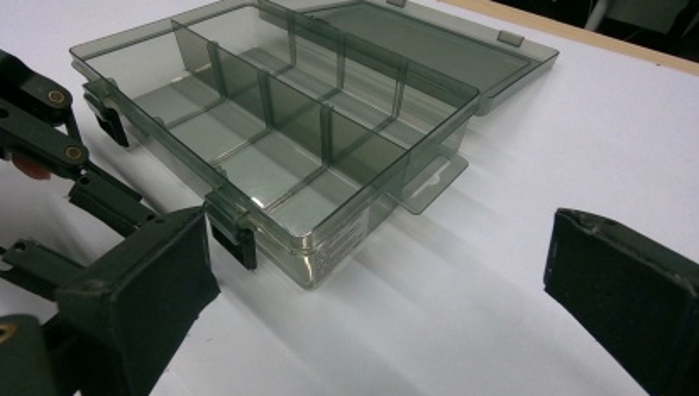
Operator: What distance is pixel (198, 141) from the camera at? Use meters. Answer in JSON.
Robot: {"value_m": 0.219}
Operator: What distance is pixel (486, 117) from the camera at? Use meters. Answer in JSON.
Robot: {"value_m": 0.244}
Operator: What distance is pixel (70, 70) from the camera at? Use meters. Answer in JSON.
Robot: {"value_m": 0.270}
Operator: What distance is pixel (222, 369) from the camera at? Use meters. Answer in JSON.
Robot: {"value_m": 0.135}
